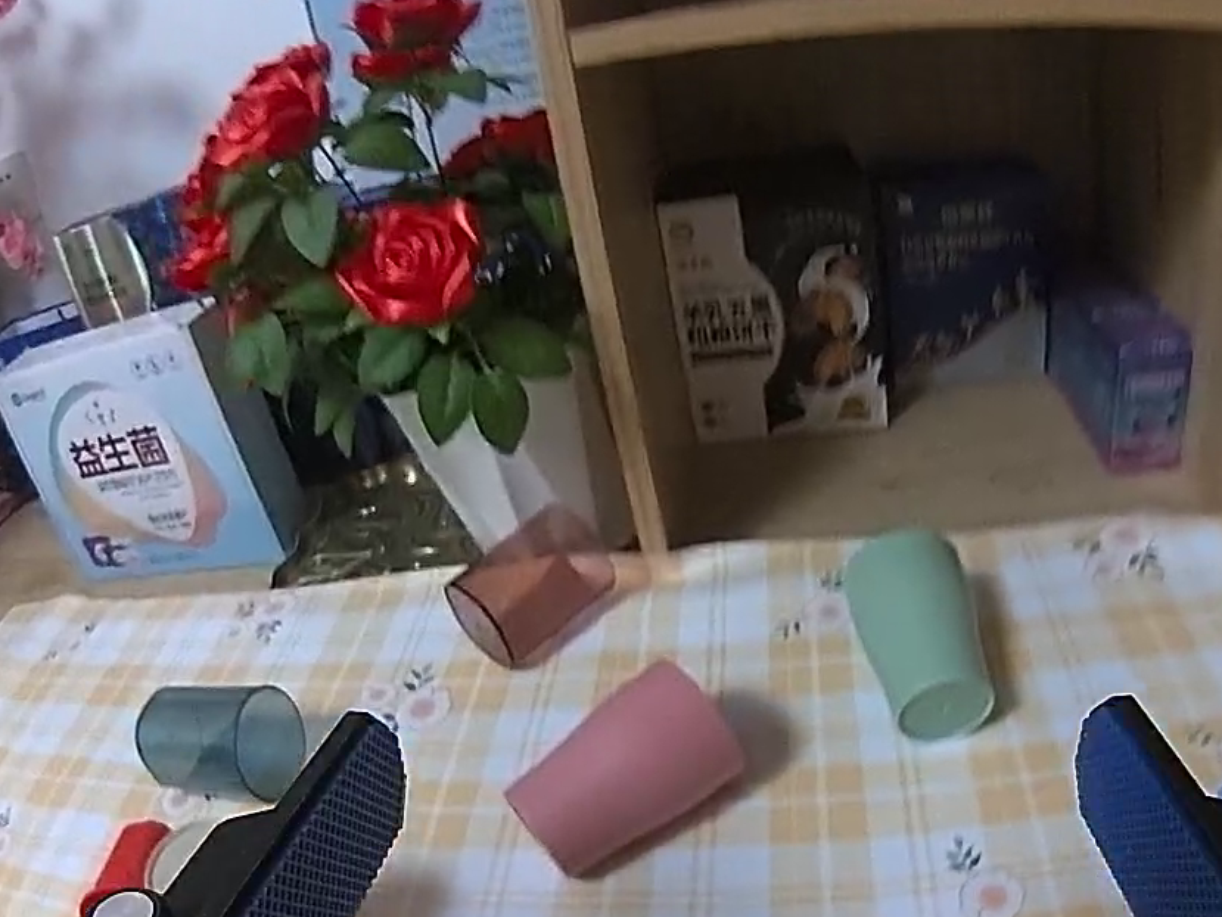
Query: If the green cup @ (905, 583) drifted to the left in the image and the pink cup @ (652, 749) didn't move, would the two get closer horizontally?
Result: Yes
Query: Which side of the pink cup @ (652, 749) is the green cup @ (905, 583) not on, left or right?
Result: Left
